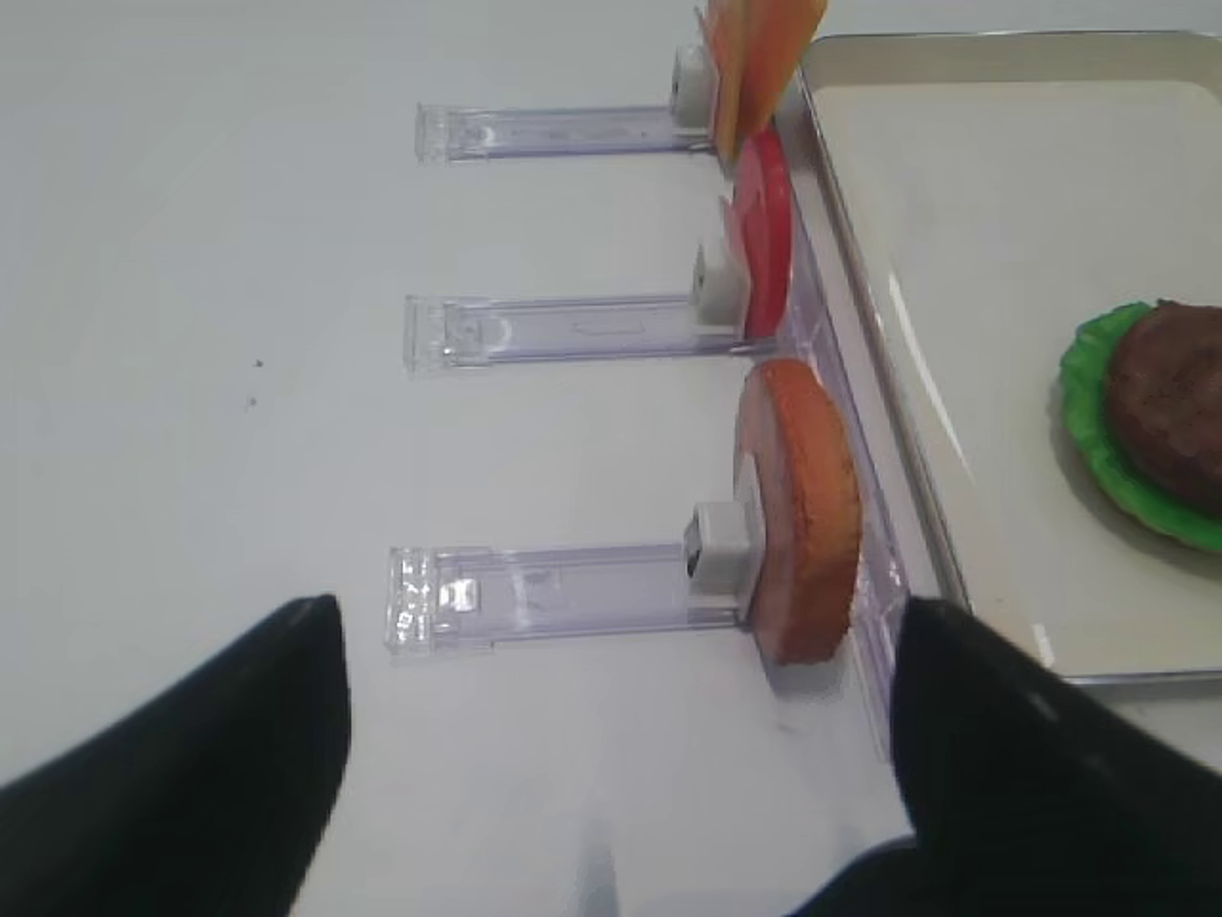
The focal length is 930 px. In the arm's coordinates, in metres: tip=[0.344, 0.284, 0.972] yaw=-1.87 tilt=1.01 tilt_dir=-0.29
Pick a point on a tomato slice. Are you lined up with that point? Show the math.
Tomato slice: pixel (764, 232)
Spot straight below the gripper: (624, 907)
Gap right in the picture ~ 0.057 m
Gap up in the picture ~ 0.222 m
Picture right, in the arm's axes = (cos(yaw), sin(yaw)) = (cos(-1.87), sin(-1.87)) = (-0.295, -0.956)
Picture up, in the arm's axes = (-sin(yaw), cos(yaw)) = (0.956, -0.295)
Move = gap right * picture right + gap up * picture up = 0.057 * (-0.295, -0.956) + 0.222 * (0.956, -0.295) = (0.195, -0.120) m
Goal = tip + move = (0.344, 0.284) + (0.195, -0.120) = (0.539, 0.164) m
Distance to move = sqrt(0.195**2 + (-0.120)**2) = 0.229 m
Lined up (within 0.02 m)? 0.229 >= 0.02, so no
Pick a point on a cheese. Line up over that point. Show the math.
Cheese: pixel (753, 56)
Spot straight below the gripper: (624, 907)
Gap right in the picture ~ 0.064 m
Gap up in the picture ~ 0.343 m
Picture right, in the arm's axes = (cos(yaw), sin(yaw)) = (cos(-1.87), sin(-1.87)) = (-0.295, -0.956)
Picture up, in the arm's axes = (-sin(yaw), cos(yaw)) = (0.956, -0.295)
Move = gap right * picture right + gap up * picture up = 0.064 * (-0.295, -0.956) + 0.343 * (0.956, -0.295) = (0.309, -0.162) m
Goal = tip + move = (0.344, 0.284) + (0.309, -0.162) = (0.653, 0.122) m
Distance to move = sqrt(0.309**2 + (-0.162)**2) = 0.349 m
Lined up before moving (within 0.02 m)? 0.349 >= 0.02, so no
